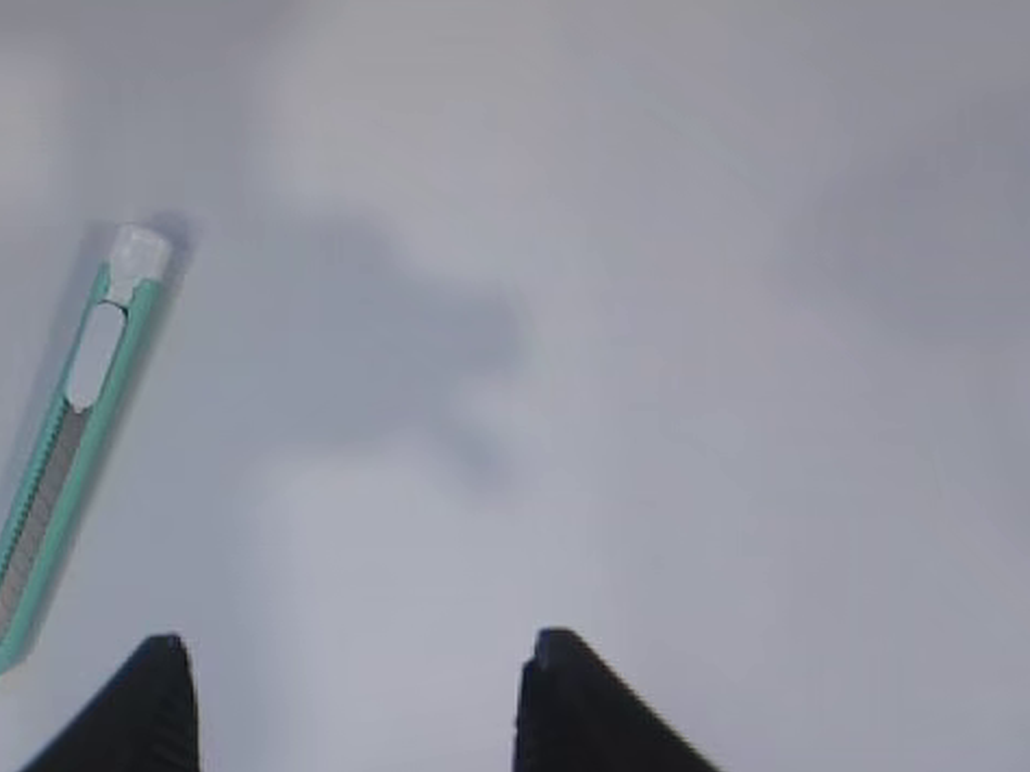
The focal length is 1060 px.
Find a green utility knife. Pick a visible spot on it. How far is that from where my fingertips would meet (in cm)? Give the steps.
Where the fingertips would meet: pixel (352, 663), depth ≈ 12.1 cm
Green utility knife: pixel (38, 533), depth ≈ 28.9 cm
Forward = object depth - fingertip depth = 28.9 - 12.1 = 16.8 cm
Right of the fingertips ≈ -8.7 cm
Down from the fingertips ≈ 0.0 cm
Straight-line distance = sqrt(forward^2 + right^2 + down^2) = sqrt(16.8^2 + (-8.7)^2 + 0.0^2) = 18.9 cm
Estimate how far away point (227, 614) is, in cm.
29.4
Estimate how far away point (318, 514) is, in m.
0.294
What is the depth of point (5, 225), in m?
0.294
